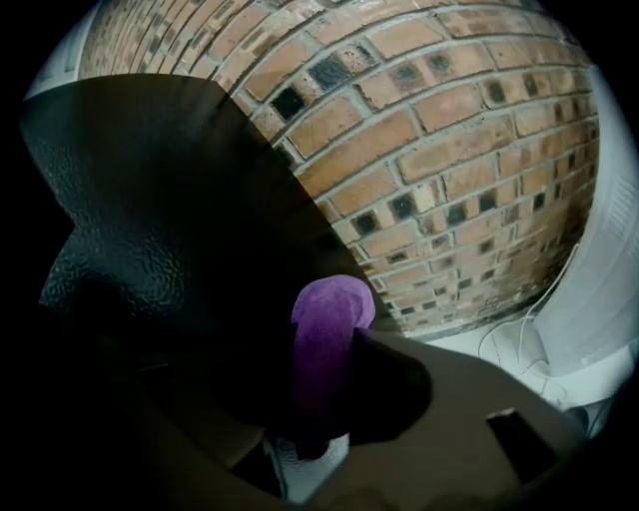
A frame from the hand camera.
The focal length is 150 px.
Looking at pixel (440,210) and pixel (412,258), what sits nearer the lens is pixel (440,210).
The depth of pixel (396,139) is 17.5 cm.
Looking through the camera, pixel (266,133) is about 19.9 cm away.
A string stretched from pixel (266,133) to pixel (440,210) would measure 33.0 cm.
